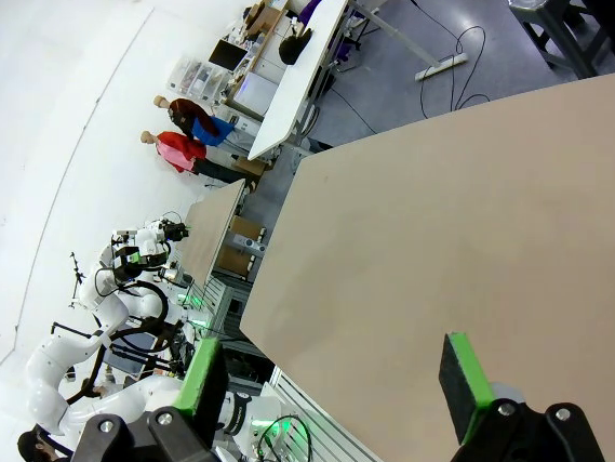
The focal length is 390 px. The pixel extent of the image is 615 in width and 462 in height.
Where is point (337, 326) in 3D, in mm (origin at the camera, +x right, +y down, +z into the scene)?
(58, 184, 745)

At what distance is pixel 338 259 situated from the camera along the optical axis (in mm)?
836

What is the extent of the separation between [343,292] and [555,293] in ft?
1.470

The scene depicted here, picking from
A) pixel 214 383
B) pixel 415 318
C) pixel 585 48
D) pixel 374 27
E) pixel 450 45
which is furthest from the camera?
pixel 374 27

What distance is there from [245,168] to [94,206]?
6.990 feet

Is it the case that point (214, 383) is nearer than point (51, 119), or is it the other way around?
point (214, 383)

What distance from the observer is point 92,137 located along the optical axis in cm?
459.8

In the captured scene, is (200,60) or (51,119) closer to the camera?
(51,119)

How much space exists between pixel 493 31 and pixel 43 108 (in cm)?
515.6

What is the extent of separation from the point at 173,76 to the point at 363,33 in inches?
103.92

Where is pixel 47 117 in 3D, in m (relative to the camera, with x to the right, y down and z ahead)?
(-3.463, -1.513, 4.268)

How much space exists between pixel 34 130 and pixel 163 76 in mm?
1940

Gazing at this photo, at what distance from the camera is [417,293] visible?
0.590m

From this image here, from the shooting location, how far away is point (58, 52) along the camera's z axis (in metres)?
4.166

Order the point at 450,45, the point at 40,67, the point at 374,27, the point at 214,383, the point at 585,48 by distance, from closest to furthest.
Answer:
1. the point at 214,383
2. the point at 585,48
3. the point at 450,45
4. the point at 374,27
5. the point at 40,67

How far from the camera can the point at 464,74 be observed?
2.105 m

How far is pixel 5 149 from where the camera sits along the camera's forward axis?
4.079 m

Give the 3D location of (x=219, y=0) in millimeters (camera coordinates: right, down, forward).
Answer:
(-1258, -3254, 4817)

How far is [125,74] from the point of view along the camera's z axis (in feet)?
15.173

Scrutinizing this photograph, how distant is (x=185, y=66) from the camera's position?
4.898 meters

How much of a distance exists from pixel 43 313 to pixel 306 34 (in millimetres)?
5050

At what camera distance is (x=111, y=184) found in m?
4.805

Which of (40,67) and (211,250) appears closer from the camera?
(211,250)
